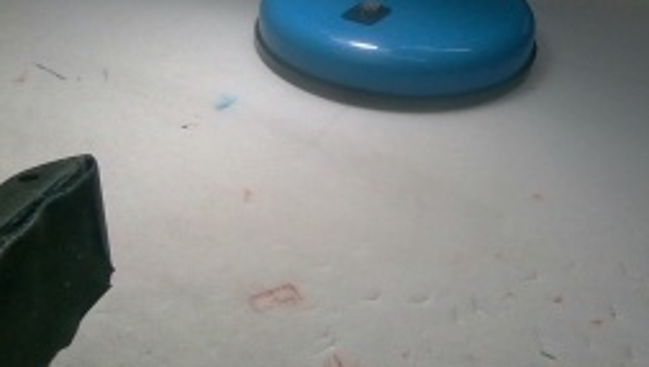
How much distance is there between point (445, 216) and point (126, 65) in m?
0.168

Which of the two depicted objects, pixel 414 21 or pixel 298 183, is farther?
pixel 414 21

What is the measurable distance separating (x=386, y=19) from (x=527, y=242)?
12.3 centimetres

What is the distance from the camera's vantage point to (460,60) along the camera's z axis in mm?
233

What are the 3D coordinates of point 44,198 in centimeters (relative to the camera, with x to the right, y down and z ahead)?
(-3.7, 0.2, 7.4)

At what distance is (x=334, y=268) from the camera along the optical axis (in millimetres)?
169

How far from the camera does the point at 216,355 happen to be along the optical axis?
0.146 metres

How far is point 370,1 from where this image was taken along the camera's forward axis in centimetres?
26.2

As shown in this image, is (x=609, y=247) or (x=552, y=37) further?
(x=552, y=37)

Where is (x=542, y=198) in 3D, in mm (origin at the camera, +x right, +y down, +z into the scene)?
(77, 5, 196)

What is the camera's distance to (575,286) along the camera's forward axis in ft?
0.545

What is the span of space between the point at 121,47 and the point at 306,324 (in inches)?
7.44

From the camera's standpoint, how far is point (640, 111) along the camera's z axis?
0.801 ft

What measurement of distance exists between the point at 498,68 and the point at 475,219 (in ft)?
0.287

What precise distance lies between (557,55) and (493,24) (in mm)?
56

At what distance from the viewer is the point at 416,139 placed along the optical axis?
0.223 meters

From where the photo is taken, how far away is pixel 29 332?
0.227 feet

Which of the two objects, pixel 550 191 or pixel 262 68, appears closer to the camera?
pixel 550 191

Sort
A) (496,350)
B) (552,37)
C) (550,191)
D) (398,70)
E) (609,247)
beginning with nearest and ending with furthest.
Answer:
(496,350) < (609,247) < (550,191) < (398,70) < (552,37)

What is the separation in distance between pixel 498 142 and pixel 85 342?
16.2cm

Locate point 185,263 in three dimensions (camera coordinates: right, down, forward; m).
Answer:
(-0.042, 0.024, 0.170)

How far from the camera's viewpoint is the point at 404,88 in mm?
234

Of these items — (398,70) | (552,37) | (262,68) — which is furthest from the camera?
(552,37)
